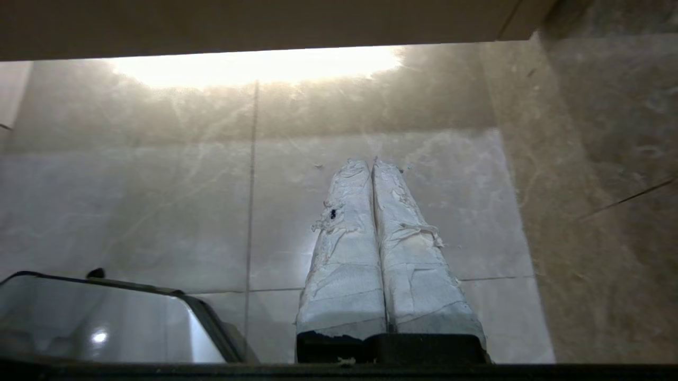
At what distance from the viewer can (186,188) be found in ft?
2.37

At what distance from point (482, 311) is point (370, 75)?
1.889 ft

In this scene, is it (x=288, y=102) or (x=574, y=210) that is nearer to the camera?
(x=574, y=210)

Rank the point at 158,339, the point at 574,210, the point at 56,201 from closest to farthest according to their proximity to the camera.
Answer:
the point at 158,339, the point at 574,210, the point at 56,201

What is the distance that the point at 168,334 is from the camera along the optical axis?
0.40 metres

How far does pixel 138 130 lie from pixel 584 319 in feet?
3.10

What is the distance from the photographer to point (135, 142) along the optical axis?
0.76 metres

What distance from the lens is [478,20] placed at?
562 millimetres

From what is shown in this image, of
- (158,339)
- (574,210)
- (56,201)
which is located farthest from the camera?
(56,201)

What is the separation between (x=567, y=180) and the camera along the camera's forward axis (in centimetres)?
55.6

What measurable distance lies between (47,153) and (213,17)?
0.54 metres

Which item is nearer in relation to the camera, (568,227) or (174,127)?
(568,227)

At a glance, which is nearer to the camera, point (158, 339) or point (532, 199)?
point (158, 339)

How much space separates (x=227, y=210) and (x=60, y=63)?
1.968 feet

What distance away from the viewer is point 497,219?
0.70m

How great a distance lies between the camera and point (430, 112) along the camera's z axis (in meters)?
0.79

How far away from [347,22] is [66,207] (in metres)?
0.68

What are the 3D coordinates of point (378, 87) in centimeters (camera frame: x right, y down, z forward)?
(8.9, -24.8, 81.5)

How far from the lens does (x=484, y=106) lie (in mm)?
800

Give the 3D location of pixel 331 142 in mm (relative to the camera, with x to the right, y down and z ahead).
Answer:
(-22, -109, 762)

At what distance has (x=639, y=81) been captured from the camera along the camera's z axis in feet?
1.36

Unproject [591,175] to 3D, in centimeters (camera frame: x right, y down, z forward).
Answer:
(37.3, -2.4, 50.3)

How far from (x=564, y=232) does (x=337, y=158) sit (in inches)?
17.65
